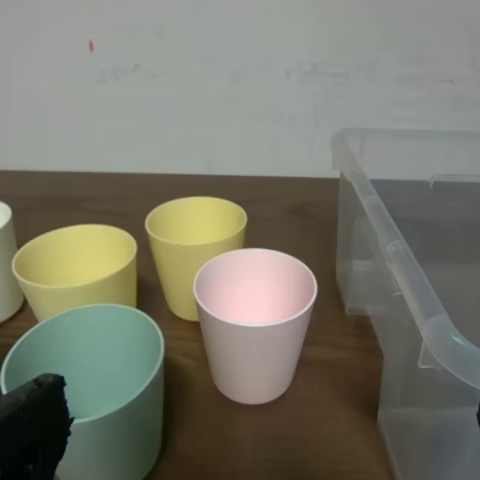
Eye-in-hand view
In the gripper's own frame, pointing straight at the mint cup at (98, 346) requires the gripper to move down.
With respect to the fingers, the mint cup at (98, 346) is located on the left.
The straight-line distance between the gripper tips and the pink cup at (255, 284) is 8.3 inches.
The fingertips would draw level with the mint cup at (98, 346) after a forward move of 5.1 inches.
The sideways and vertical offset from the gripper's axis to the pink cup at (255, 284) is 0.3 inches left and 3.5 inches down.
